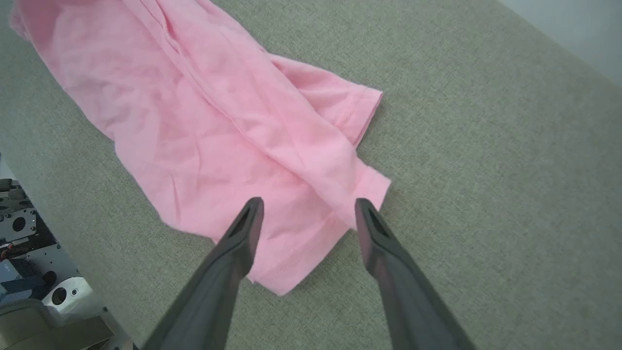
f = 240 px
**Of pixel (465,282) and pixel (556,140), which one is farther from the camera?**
Pixel (556,140).

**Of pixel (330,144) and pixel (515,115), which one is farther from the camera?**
Pixel (515,115).

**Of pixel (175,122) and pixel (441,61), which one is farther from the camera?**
Pixel (441,61).

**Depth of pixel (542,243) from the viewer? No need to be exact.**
17 centimetres.

